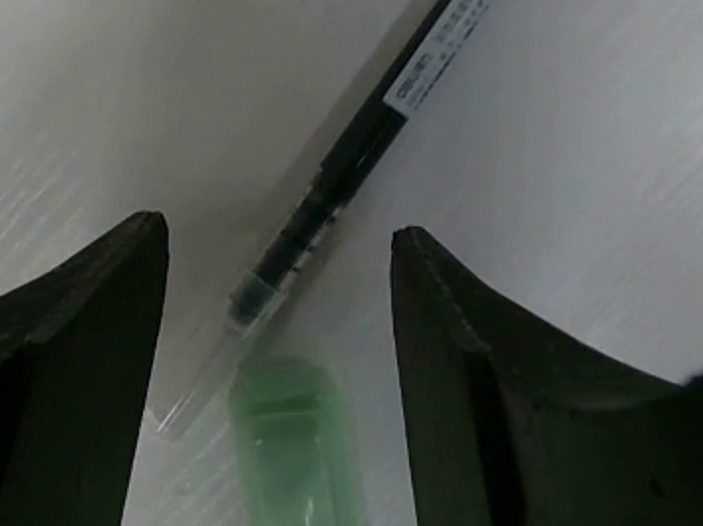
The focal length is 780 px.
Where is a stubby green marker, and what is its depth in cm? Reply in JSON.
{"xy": [300, 505], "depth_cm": 17.5}
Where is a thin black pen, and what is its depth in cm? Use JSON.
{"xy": [406, 94], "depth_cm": 16.3}
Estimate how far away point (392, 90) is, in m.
0.162
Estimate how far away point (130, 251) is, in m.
0.124
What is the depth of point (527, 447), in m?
0.057
